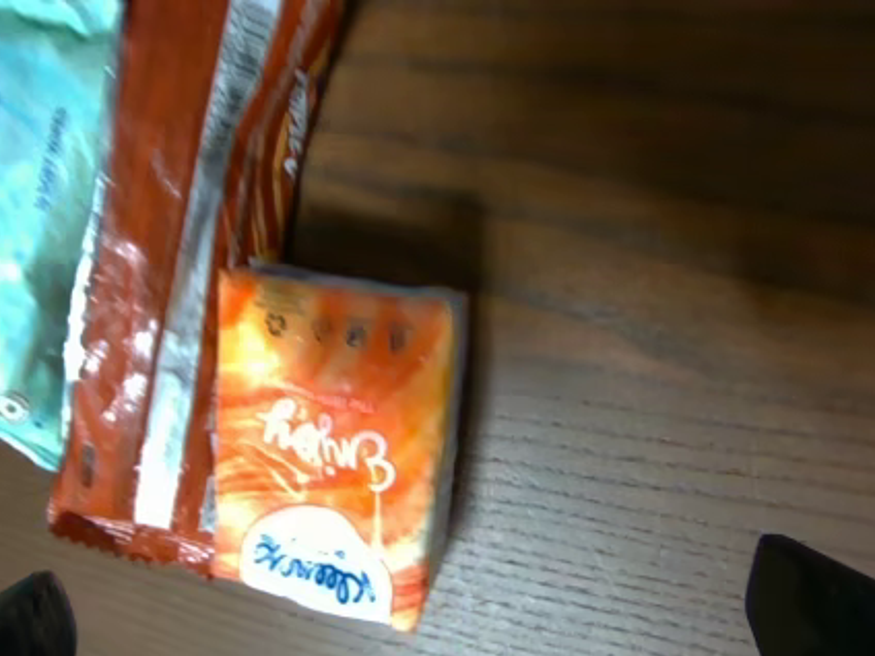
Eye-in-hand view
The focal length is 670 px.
> will need to grip the orange pack at (x=335, y=454), how wide is it
~0.053 m
